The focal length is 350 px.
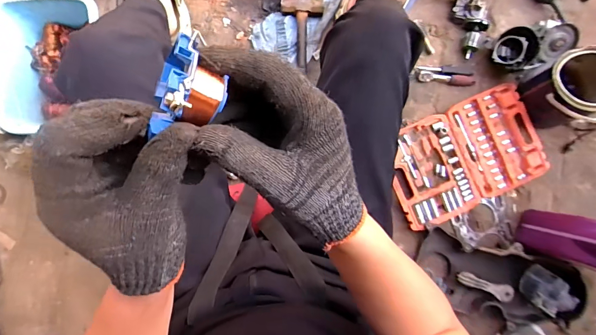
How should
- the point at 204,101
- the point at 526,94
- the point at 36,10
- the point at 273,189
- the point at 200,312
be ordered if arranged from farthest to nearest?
the point at 526,94 → the point at 36,10 → the point at 200,312 → the point at 273,189 → the point at 204,101

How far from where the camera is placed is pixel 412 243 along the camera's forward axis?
2.879 ft

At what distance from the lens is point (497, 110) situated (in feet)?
2.781

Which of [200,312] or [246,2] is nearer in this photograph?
[200,312]

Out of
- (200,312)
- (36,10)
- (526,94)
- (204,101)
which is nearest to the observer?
(204,101)

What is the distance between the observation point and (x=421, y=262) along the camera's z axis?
2.906 feet

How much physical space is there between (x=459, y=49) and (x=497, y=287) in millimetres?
586

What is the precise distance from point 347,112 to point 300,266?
214 mm

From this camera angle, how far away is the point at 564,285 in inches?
32.39

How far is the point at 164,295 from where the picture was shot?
0.857 feet

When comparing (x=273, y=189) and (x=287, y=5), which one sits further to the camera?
(x=287, y=5)

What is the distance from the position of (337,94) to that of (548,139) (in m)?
0.728

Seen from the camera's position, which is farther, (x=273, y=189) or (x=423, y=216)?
(x=423, y=216)

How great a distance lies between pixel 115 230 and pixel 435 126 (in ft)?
2.602

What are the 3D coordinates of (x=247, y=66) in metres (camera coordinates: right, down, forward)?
(-0.029, -0.058, 0.204)

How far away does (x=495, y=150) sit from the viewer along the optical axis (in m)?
0.857

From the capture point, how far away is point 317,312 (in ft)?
1.416

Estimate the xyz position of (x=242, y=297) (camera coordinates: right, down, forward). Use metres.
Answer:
(-0.068, 0.160, 0.434)

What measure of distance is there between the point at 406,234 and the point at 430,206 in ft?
0.296

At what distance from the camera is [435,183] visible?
2.848 feet

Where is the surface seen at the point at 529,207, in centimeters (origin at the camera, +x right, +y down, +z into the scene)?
(57.9, 10.0, 88.6)

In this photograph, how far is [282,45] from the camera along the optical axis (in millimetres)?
852

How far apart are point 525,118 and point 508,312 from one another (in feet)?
1.561
